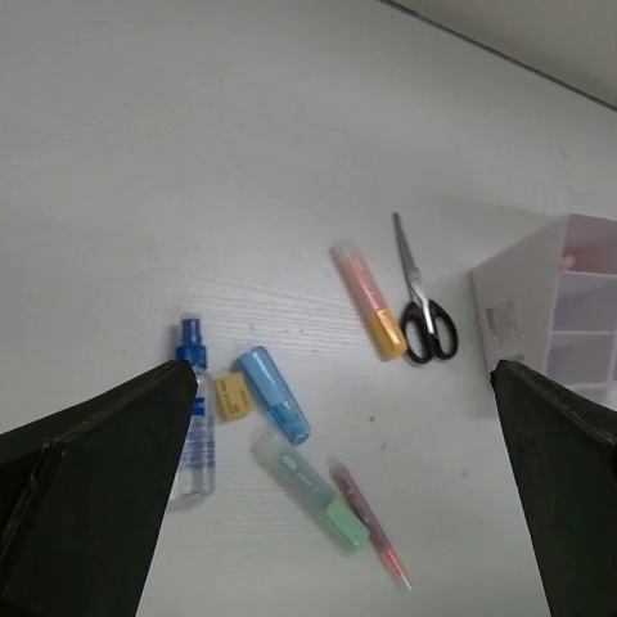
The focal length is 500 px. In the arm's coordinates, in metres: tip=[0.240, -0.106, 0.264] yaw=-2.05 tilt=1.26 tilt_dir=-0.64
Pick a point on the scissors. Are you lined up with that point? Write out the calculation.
Scissors: at (424, 314)
Going straight down, the gripper lands at: (204, 436)
Gap right in the image ~ 0.200 m
Gap up in the image ~ 0.125 m
Image right, in the arm's axes = (cos(yaw), sin(yaw)) = (cos(-2.05), sin(-2.05)) = (-0.461, -0.887)
Image up, in the arm's axes = (-sin(yaw), cos(yaw)) = (0.887, -0.461)
Move = gap right * image right + gap up * image up = 0.200 * (-0.461, -0.887) + 0.125 * (0.887, -0.461) = (0.019, -0.235) m
New position = tip + move = (0.240, -0.106) + (0.019, -0.235) = (0.259, -0.341) m
Length of the move = sqrt(0.019**2 + (-0.235)**2) = 0.236 m
Lined up (within 0.02 m)? 0.236 >= 0.02, so no
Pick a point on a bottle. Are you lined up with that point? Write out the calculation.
Bottle: at (196, 469)
Going straight down, the gripper lands at: (204, 436)
Gap right in the image ~ -0.003 m
Gap up in the image ~ -0.022 m
Image right, in the arm's axes = (cos(yaw), sin(yaw)) = (cos(-2.05), sin(-2.05)) = (-0.461, -0.887)
Image up, in the arm's axes = (-sin(yaw), cos(yaw)) = (0.887, -0.461)
Move = gap right * image right + gap up * image up = -0.003 * (-0.461, -0.887) + (-0.022) * (0.887, -0.461) = (-0.018, 0.013) m
New position = tip + move = (0.240, -0.106) + (-0.018, 0.013) = (0.222, -0.093) m
Length of the move = sqrt((-0.018)**2 + 0.013**2) = 0.022 m
Lined up (within 0.02 m)? 0.022 >= 0.02, so no
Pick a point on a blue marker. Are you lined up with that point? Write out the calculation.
Blue marker: at (266, 384)
Going straight down, the gripper lands at: (204, 436)
Gap right in the image ~ 0.045 m
Gap up in the image ~ 0.043 m
Image right, in the arm's axes = (cos(yaw), sin(yaw)) = (cos(-2.05), sin(-2.05)) = (-0.461, -0.887)
Image up, in the arm's axes = (-sin(yaw), cos(yaw)) = (0.887, -0.461)
Move = gap right * image right + gap up * image up = 0.045 * (-0.461, -0.887) + 0.043 * (0.887, -0.461) = (0.017, -0.060) m
New position = tip + move = (0.240, -0.106) + (0.017, -0.060) = (0.257, -0.166) m
Length of the move = sqrt(0.017**2 + (-0.060)**2) = 0.062 m
Lined up (within 0.02 m)? 0.062 >= 0.02, so no
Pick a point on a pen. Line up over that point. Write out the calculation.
Pen: at (381, 543)
Going straight down, the gripper lands at: (204, 436)
Gap right in the image ~ 0.151 m
Gap up in the image ~ -0.077 m
Image right, in the arm's axes = (cos(yaw), sin(yaw)) = (cos(-2.05), sin(-2.05)) = (-0.461, -0.887)
Image up, in the arm's axes = (-sin(yaw), cos(yaw)) = (0.887, -0.461)
Move = gap right * image right + gap up * image up = 0.151 * (-0.461, -0.887) + (-0.077) * (0.887, -0.461) = (-0.138, -0.098) m
New position = tip + move = (0.240, -0.106) + (-0.138, -0.098) = (0.102, -0.204) m
Length of the move = sqrt((-0.138)**2 + (-0.098)**2) = 0.169 m
Lined up before the move (within 0.02 m)? 0.169 >= 0.02, so no
